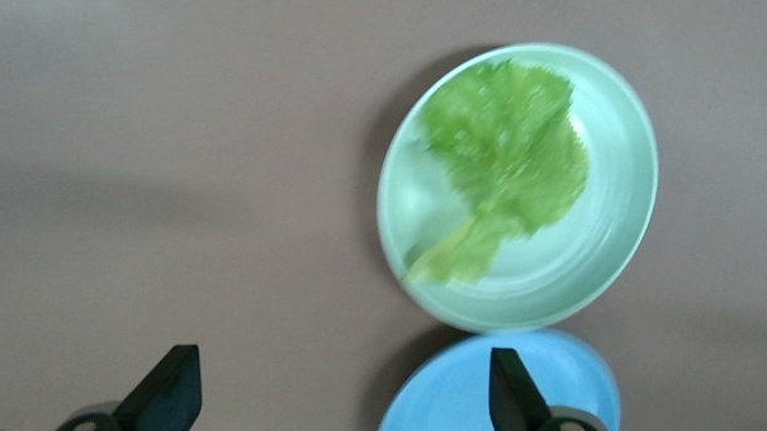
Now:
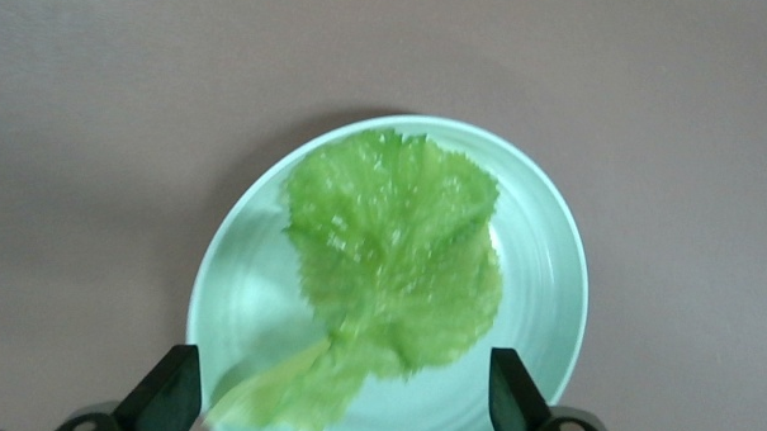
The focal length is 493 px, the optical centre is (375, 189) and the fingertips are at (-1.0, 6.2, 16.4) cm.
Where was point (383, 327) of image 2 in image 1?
[506, 203]
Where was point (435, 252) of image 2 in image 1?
[533, 143]
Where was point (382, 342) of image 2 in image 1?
[508, 213]
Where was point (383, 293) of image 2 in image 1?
[501, 179]
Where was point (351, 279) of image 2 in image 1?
[479, 173]
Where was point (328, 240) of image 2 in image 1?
[457, 150]
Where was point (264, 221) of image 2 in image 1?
[411, 146]
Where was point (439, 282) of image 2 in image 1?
[539, 163]
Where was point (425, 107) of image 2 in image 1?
[504, 38]
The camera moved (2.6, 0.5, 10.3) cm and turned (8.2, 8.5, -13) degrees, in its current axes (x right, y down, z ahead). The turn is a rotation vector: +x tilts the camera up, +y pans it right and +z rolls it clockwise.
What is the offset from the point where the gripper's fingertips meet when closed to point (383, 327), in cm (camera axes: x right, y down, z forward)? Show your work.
In image 1: (506, 203)
Lens distortion: small
Corrected for the turn = (506, 203) rotated by (-8.2, -8.5, 13) degrees = (418, 293)
Shift in x = 418 − 383 = 35 px
Pixels from centre = 418 − 375 = 43 px
Depth = (focal length × move right − pixels from centre × move ahead) / shift = (493 × 2.6 − 43 × 10.3) / 35 = (1281.8 − 442.9) / 35 = 838.9 / 35 = 24.0 cm
Right of the camera = (x − centre x) × depth / focal length = (383 − 375) × 24.0 / 493 = 0.4 cm
Down from the camera = (y − centre y) × depth / focal length = (327 − 189) × 24.0 / 493 = 6.7 cm
Offset = (right, down, depth) − fingertips = (0.4, 6.7, 24.0) − (-1.0, 6.2, 16.4) = (1.4, 0.5, 7.6) cm
Between the fingers? no
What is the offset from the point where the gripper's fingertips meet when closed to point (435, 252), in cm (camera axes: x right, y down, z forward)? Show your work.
In image 1: (533, 143)
Lens distortion: small
Corrected for the turn = (533, 143) rotated by (-8.2, -8.5, 13) degrees = (454, 241)
Shift in x = 454 − 435 = 19 px
Pixels from centre = 454 − 375 = 79 px
Depth = (focal length × move right − pixels from centre × move ahead) / shift = (493 × 2.6 − 79 × 10.3) / 19 = (1281.8 − 813.7) / 19 = 468.1 / 19 = 24.6 cm
Right of the camera = (x − centre x) × depth / focal length = (435 − 375) × 24.6 / 493 = 3.0 cm
Down from the camera = (y − centre y) × depth / focal length = (252 − 189) × 24.6 / 493 = 3.1 cm
Offset = (right, down, depth) − fingertips = (3.0, 3.1, 24.6) − (-1.0, 6.2, 16.4) = (4.0, -3.1, 8.2) cm
Between the fingers? no
